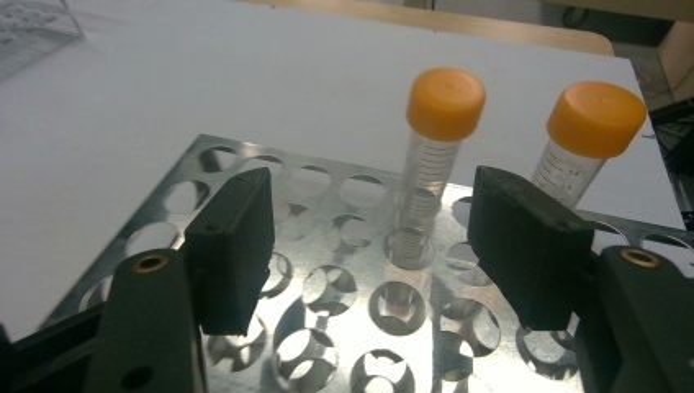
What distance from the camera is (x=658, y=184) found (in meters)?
0.249

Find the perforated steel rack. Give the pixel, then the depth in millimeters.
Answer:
(344, 287), 121 millimeters

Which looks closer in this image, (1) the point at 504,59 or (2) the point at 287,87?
(2) the point at 287,87

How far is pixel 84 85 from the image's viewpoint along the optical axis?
332 mm

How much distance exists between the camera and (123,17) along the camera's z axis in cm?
42.4

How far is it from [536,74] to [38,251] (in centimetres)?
41.9

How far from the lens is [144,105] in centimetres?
31.2

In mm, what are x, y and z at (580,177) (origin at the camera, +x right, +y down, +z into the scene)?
(69, -5, 104)

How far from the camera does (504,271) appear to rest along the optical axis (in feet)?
0.281

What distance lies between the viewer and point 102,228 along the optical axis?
8.96 inches

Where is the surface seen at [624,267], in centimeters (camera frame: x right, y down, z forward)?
(5.0, 1.3, 6.4)

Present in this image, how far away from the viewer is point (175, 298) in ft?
0.198

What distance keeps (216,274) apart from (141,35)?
0.430 m

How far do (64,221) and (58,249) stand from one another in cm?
2.2

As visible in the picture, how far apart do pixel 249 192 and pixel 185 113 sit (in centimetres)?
25.4

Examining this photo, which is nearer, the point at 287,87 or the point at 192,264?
the point at 192,264

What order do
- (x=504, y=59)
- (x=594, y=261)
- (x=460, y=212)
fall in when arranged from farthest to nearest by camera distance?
(x=504, y=59)
(x=460, y=212)
(x=594, y=261)

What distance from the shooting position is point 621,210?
23.4cm
